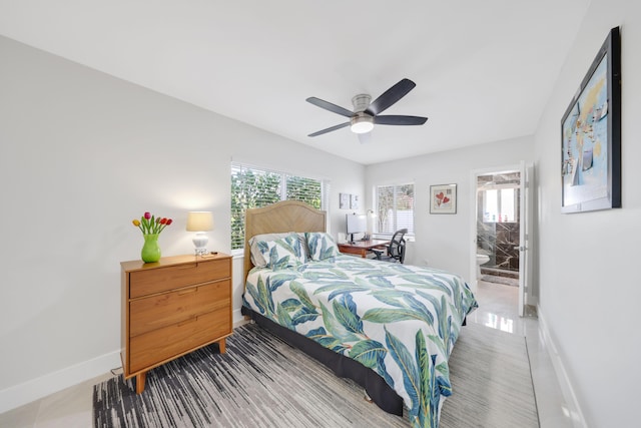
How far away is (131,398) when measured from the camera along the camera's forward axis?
175cm

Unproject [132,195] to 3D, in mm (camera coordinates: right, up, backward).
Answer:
(-1779, 171, -2215)

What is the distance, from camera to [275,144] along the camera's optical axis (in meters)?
3.54

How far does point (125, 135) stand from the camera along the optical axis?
7.17 feet

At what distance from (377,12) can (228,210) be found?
2.45 m

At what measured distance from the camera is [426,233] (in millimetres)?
4594

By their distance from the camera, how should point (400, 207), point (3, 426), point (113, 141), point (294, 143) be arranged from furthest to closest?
1. point (400, 207)
2. point (294, 143)
3. point (113, 141)
4. point (3, 426)

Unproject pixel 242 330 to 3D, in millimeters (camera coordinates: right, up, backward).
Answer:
(-918, -1374, -2764)

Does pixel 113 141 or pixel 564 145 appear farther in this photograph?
pixel 113 141

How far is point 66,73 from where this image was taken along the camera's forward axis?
1915mm

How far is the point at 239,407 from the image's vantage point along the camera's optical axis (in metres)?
1.67

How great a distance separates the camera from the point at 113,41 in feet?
5.63

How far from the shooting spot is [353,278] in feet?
8.00

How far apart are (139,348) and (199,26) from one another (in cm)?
237

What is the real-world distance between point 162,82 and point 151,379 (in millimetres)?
2644

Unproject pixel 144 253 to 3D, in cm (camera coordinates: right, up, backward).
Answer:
(-152, -34, -202)

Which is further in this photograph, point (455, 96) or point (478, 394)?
point (455, 96)

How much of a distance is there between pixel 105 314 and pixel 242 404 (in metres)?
1.48

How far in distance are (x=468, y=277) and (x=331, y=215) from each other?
262cm

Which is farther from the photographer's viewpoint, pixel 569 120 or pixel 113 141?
pixel 113 141

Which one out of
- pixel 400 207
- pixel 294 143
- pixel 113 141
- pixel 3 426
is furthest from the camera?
pixel 400 207

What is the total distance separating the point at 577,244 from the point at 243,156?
3307mm

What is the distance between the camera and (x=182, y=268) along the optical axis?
2.06 meters
